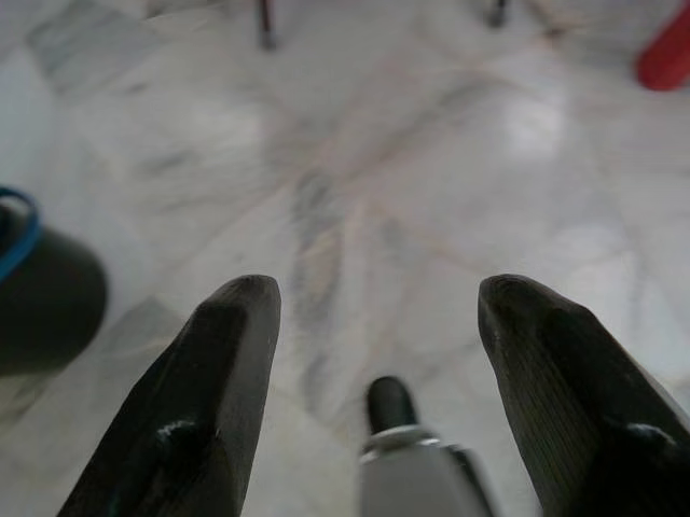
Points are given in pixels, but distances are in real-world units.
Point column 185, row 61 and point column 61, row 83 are 25.6 centimetres apart.
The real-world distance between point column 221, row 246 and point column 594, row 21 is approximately 82.9 centimetres.
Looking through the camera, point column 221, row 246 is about 75.3 centimetres away.
